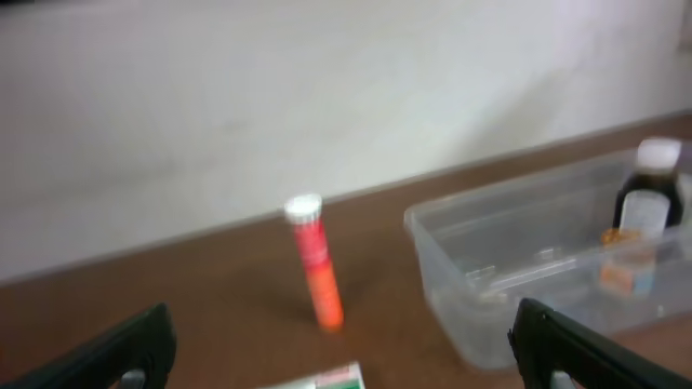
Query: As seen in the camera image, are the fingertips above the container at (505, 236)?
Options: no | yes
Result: no
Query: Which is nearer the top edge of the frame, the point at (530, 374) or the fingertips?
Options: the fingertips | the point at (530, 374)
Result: the fingertips
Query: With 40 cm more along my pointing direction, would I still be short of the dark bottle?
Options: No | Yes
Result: No
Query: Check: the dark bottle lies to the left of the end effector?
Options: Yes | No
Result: No
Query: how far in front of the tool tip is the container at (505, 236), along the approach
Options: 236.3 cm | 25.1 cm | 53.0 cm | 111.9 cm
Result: 25.1 cm
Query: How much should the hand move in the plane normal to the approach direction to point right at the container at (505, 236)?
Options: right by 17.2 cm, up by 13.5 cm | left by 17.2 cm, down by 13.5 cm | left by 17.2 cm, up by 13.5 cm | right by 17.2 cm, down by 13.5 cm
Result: right by 17.2 cm, down by 13.5 cm
